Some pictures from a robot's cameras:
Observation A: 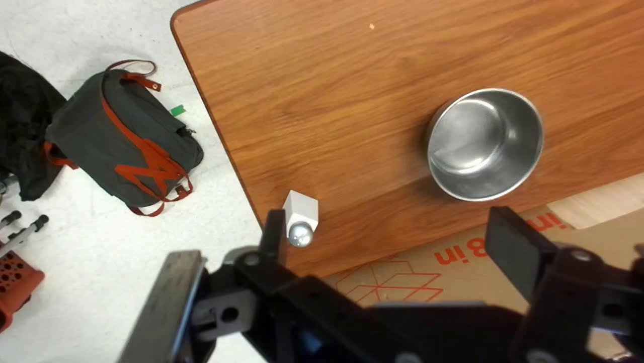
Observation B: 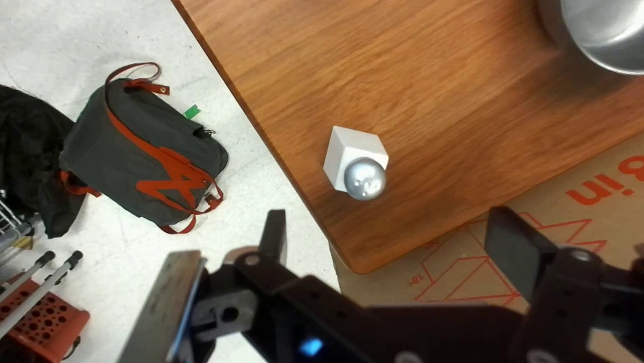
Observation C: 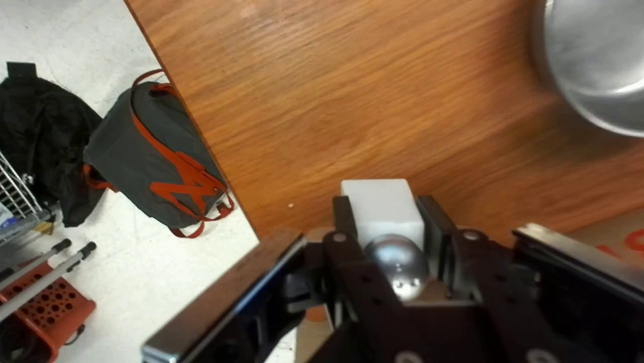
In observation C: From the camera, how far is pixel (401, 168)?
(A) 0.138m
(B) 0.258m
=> B
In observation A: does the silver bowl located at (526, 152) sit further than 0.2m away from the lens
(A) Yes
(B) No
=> A
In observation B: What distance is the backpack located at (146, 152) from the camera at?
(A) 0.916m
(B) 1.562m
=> A
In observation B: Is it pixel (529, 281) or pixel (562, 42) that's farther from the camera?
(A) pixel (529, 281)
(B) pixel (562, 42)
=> B
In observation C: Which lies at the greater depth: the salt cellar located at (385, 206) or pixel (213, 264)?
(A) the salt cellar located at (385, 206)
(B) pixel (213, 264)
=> B
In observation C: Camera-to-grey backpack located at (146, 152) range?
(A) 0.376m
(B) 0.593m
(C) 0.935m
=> C
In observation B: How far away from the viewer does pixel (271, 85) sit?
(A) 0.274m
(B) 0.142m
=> A
